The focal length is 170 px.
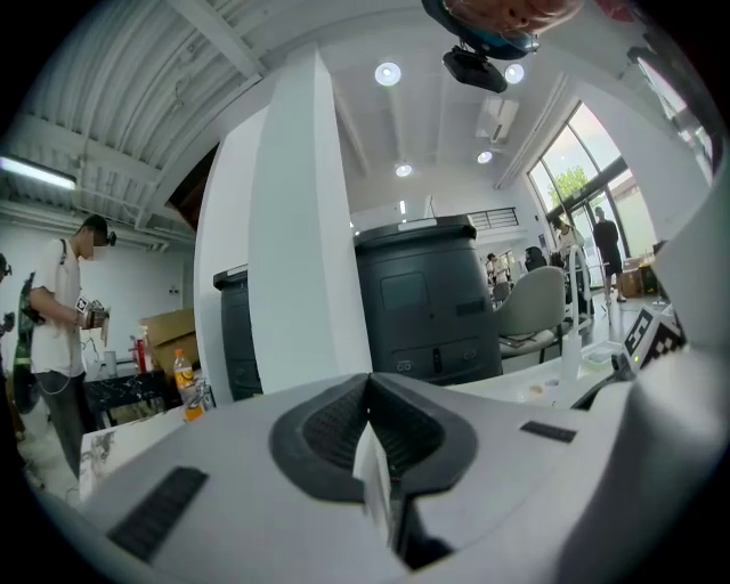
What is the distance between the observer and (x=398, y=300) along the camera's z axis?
57.0 cm

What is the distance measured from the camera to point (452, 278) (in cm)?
54.9

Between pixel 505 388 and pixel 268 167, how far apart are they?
0.873 meters

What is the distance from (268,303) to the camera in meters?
0.337

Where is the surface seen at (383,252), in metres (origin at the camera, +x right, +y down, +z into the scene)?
(0.062, -0.134, 0.593)

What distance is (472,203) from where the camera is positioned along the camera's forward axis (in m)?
5.235

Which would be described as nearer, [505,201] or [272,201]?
[272,201]

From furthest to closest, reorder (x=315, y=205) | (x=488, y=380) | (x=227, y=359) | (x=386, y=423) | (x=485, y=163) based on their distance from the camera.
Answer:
1. (x=485, y=163)
2. (x=227, y=359)
3. (x=488, y=380)
4. (x=315, y=205)
5. (x=386, y=423)

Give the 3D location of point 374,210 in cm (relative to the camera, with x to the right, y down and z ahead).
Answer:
(31.5, -296.7, 599.1)

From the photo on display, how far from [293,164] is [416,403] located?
500 mm

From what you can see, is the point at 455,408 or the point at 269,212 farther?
the point at 269,212

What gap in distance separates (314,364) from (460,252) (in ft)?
1.884

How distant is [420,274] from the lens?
56.4 cm

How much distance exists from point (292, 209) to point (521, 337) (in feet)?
3.513

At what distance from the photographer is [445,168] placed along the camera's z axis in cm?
500.7

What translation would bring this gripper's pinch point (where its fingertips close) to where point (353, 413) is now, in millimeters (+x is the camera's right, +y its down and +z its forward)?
(-16, 19, -21)

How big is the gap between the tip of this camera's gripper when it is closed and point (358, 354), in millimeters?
317

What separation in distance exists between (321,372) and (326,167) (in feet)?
1.610

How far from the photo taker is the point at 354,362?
36.6 centimetres

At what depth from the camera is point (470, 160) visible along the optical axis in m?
4.514

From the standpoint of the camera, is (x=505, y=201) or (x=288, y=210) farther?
(x=505, y=201)

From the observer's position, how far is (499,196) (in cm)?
497.9

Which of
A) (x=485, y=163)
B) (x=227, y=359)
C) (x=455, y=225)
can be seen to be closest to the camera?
(x=455, y=225)

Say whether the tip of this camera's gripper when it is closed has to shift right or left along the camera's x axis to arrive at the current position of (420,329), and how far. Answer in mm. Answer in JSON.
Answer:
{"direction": "right", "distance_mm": 171}

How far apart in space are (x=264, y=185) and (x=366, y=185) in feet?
21.231

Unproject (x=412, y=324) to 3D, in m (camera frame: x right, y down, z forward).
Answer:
(0.153, 0.112, 0.553)

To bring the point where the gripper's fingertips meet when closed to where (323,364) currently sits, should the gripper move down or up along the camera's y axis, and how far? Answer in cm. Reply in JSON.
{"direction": "down", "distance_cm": 8.2}
